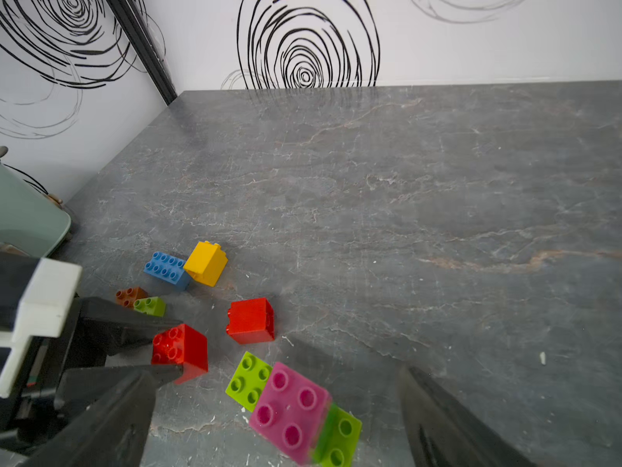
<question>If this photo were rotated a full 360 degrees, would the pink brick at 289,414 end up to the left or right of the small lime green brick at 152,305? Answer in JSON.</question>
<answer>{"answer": "right"}</answer>
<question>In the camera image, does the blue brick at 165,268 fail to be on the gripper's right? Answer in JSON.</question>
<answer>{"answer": "yes"}</answer>
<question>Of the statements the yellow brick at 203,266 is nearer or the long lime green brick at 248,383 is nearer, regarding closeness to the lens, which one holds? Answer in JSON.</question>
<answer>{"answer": "the long lime green brick is nearer"}</answer>
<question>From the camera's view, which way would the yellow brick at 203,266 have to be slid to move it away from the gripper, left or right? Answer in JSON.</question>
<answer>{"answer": "left"}</answer>
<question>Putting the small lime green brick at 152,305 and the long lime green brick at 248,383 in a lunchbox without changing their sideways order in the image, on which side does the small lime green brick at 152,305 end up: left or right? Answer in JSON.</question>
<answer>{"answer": "left"}</answer>
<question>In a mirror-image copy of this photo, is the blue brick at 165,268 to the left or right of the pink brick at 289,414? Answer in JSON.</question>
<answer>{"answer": "right"}</answer>
